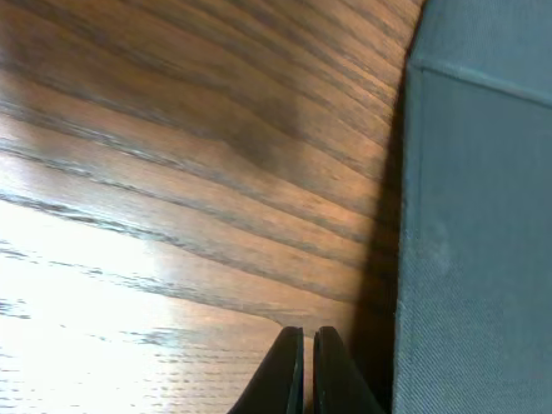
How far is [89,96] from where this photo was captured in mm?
95

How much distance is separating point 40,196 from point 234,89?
2.11 inches

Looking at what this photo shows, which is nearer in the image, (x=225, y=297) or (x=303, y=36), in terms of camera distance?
(x=303, y=36)

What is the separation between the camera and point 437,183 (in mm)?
130

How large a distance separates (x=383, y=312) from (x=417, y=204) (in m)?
0.062

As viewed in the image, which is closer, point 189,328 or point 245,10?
point 245,10

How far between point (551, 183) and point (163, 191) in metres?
0.139

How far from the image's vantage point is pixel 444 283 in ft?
0.427

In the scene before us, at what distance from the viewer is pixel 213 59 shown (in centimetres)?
10.1

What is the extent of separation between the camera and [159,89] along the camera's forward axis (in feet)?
0.327

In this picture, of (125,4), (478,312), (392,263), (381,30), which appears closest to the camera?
(125,4)

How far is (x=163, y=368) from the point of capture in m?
0.139

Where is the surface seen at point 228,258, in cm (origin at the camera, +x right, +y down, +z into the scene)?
(-1.5, 1.6, 12.9)

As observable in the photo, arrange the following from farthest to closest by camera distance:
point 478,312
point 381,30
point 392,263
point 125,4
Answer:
point 392,263, point 478,312, point 381,30, point 125,4

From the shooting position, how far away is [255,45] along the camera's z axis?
0.103m

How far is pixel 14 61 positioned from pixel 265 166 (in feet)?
0.207

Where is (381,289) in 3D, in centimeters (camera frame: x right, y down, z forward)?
(4.3, 3.4, 16.3)

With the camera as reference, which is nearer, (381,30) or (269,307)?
(381,30)

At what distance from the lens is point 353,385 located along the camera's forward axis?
0.211 feet

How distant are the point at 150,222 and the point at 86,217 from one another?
16 mm

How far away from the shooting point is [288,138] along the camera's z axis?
4.64 inches

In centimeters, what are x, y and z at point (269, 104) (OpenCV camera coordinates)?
(-0.1, -2.8, 11.1)

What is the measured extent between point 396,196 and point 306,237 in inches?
1.43
